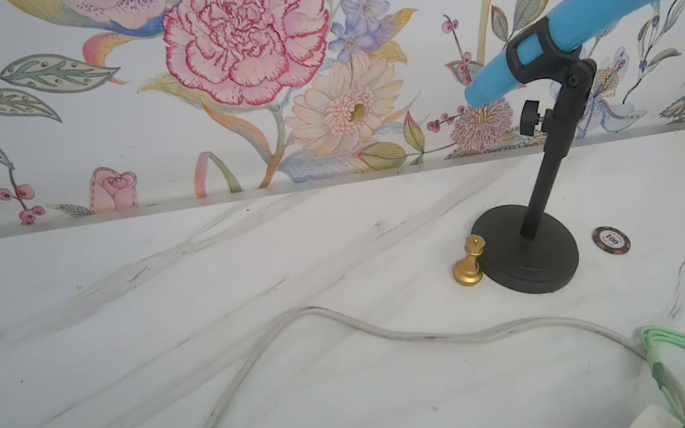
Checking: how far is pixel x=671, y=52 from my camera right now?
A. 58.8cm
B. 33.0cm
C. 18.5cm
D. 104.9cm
A.
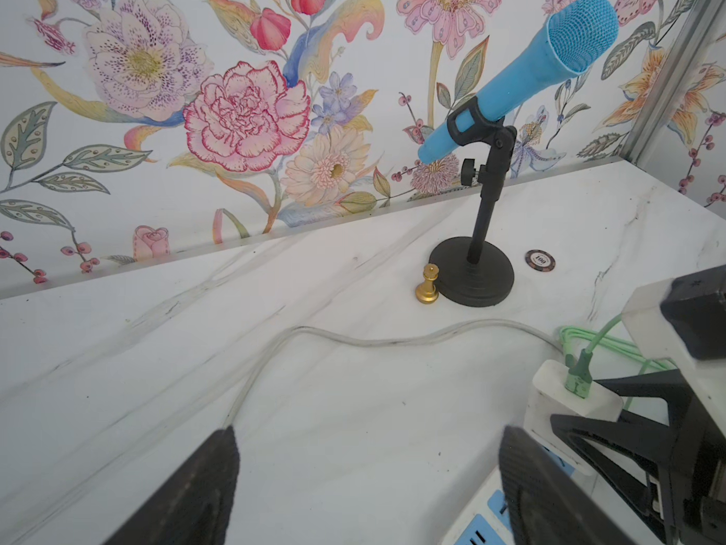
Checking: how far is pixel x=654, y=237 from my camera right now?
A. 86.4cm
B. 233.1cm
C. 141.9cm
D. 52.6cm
D.
